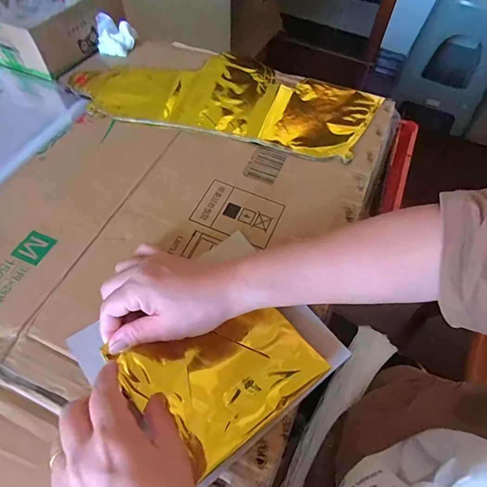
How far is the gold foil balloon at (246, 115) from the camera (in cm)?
50.4
